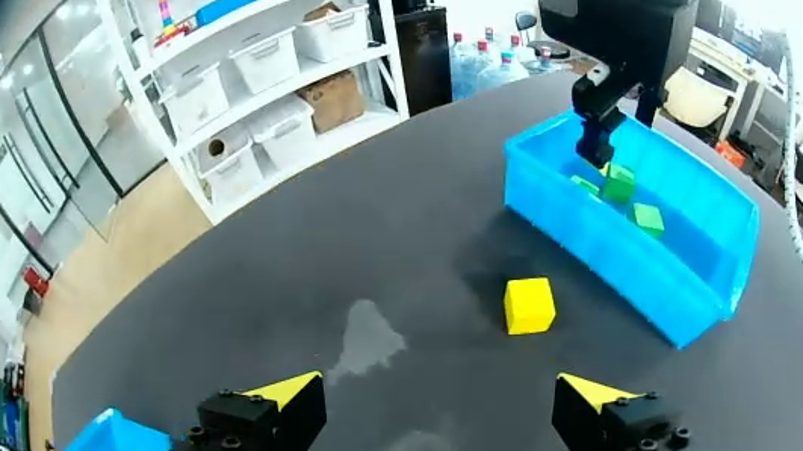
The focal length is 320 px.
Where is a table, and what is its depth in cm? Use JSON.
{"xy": [244, 258], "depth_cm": 29.9}
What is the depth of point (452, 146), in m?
0.381
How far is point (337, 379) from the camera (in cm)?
22.0
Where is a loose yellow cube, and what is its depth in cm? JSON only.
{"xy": [530, 306], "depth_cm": 21.2}
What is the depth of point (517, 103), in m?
0.448
